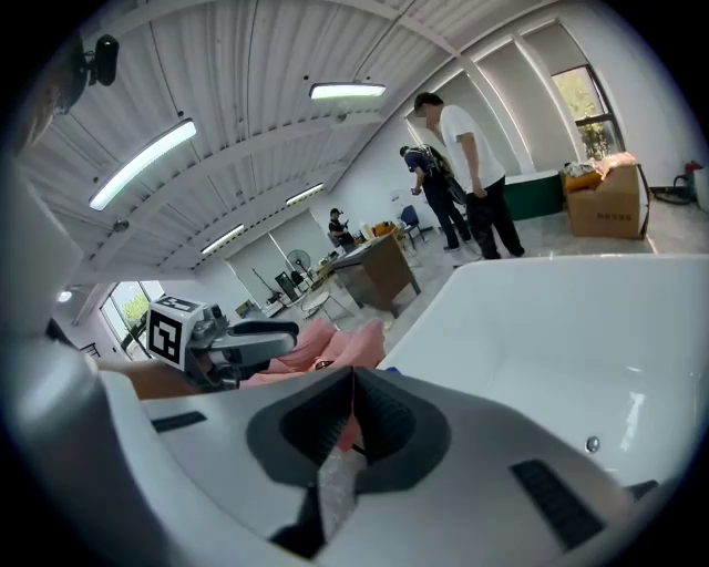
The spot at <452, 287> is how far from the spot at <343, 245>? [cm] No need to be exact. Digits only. 316
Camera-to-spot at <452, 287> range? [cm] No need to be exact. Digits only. 66
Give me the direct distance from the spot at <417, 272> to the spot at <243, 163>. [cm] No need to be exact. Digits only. 319
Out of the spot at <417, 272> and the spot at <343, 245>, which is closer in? spot at <417, 272>
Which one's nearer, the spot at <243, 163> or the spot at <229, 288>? spot at <243, 163>
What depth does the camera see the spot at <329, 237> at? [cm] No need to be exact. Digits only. 371
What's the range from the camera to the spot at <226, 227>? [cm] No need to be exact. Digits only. 328
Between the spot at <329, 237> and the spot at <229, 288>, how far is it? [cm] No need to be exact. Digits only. 314
